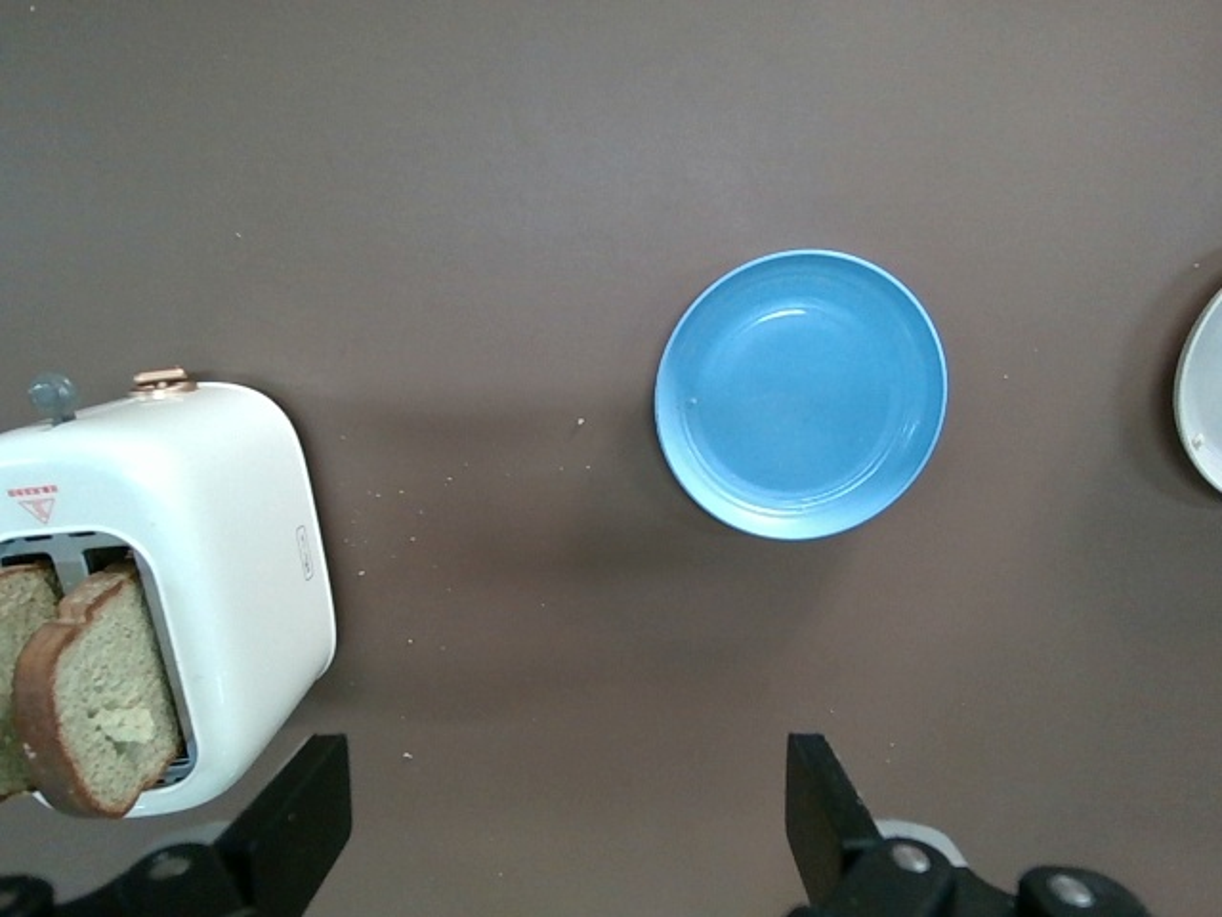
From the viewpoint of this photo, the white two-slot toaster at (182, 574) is 37.6 cm away.
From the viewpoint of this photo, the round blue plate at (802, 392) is 51.4 cm away.
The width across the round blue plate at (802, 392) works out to 19.8 cm.
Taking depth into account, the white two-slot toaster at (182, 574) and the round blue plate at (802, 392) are 39.2 cm apart.
